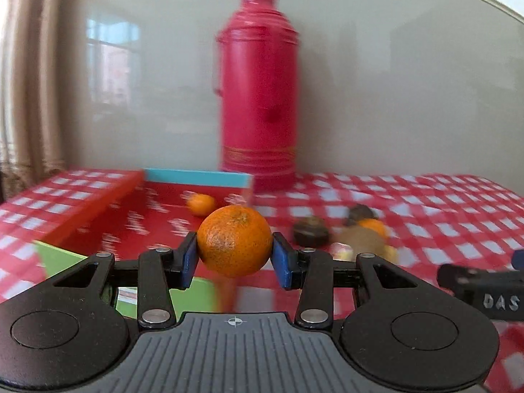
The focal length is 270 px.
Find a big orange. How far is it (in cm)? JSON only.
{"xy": [234, 237], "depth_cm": 12.2}
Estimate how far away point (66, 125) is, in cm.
63.4
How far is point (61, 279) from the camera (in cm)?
7.1
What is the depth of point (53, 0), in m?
0.48
